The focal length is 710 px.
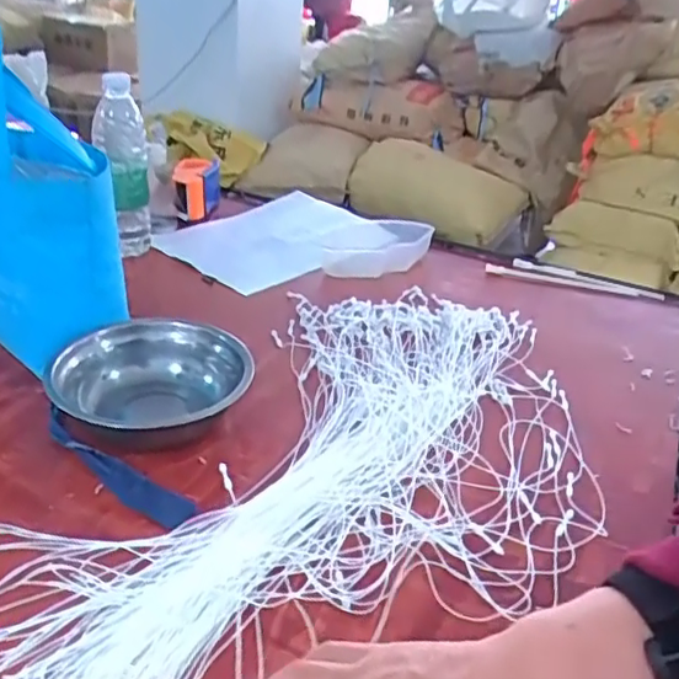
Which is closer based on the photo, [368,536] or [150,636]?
[150,636]

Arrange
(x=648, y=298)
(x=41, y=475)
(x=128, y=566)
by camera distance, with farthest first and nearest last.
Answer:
1. (x=648, y=298)
2. (x=41, y=475)
3. (x=128, y=566)

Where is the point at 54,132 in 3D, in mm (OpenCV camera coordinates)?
(-232, -169, 575)

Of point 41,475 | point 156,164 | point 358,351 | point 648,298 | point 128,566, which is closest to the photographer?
point 128,566

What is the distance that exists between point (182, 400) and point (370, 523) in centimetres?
22.8

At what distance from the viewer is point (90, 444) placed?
1.807 feet

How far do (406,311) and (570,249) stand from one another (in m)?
1.917

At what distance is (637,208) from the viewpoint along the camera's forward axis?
2453 mm

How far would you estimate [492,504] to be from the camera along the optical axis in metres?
0.528

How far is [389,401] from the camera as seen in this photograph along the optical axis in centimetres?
61.5

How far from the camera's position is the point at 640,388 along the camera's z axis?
712 millimetres

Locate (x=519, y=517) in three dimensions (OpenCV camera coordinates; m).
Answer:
(0.134, 0.132, 0.527)

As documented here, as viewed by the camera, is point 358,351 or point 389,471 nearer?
point 389,471

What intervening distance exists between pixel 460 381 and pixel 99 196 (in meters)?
0.365

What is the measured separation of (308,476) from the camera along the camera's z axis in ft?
1.729

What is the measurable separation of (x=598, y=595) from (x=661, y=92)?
95.38 inches

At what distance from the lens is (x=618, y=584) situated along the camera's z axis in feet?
1.190

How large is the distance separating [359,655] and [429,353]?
0.386 metres

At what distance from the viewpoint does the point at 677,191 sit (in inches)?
93.74

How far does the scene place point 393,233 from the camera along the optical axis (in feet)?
3.264

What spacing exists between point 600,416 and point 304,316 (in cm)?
32.2

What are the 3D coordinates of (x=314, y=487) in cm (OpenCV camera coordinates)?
(-1.8, 10.8, 51.6)

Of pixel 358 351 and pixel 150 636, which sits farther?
pixel 358 351
